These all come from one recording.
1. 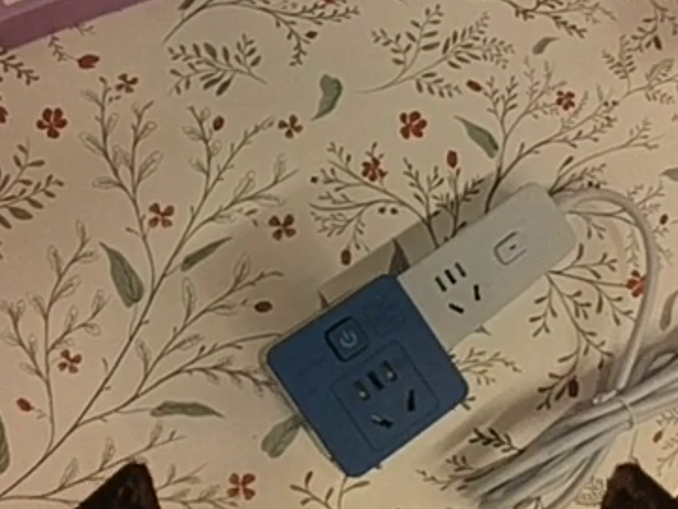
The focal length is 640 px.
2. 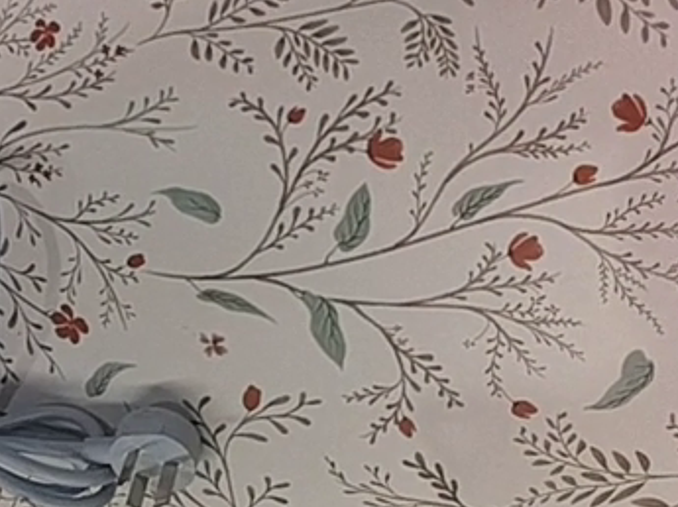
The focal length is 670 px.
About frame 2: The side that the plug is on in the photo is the left.
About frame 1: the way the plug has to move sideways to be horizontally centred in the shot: left.
